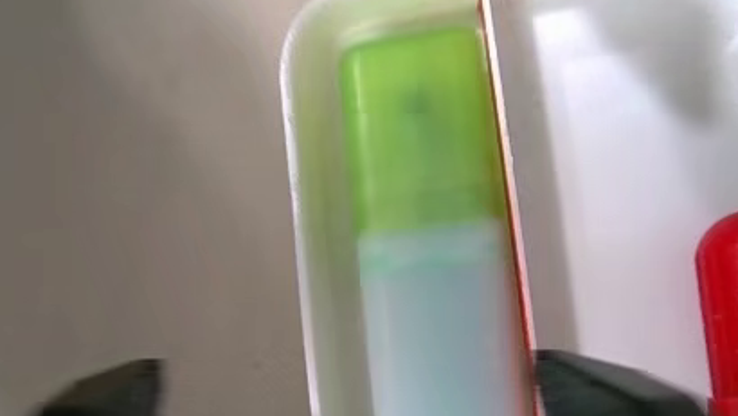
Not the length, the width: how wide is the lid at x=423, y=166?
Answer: 2.9 cm.
